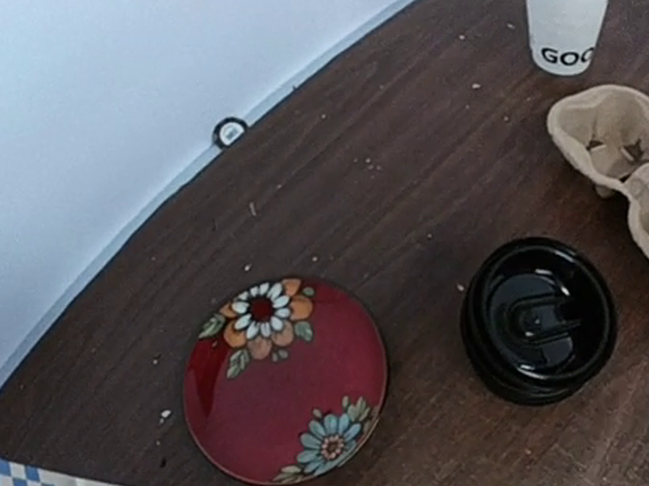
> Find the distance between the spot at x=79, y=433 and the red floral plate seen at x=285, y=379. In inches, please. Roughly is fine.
Looks like 8 in.
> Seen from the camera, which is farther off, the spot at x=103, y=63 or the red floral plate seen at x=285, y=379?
The spot at x=103, y=63, by depth.
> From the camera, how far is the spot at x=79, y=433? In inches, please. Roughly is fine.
16 in from the camera.
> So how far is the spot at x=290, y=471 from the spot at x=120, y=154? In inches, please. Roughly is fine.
I'd say 13 in.
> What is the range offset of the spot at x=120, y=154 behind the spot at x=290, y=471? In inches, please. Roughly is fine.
My estimate is 6 in.
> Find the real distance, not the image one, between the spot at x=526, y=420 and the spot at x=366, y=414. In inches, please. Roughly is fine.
It's about 4 in.
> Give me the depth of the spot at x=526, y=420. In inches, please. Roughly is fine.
Depth: 13 in.
